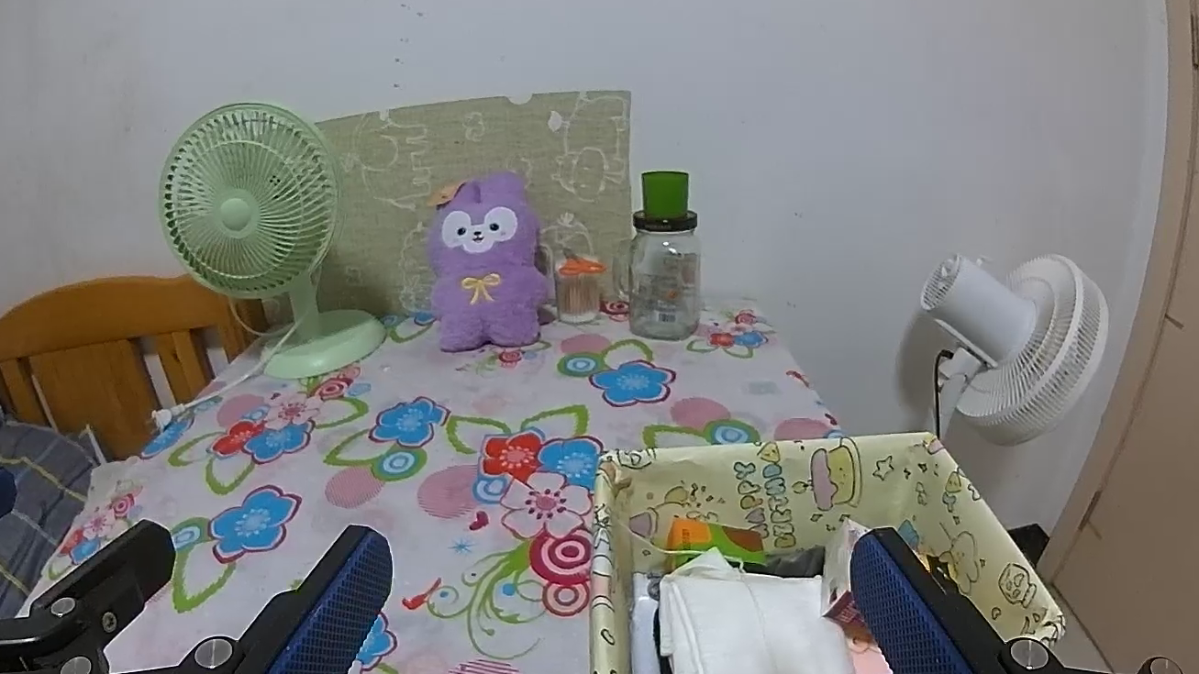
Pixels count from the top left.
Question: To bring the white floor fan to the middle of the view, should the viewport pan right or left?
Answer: right

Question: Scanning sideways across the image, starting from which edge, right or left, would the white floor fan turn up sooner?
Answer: right

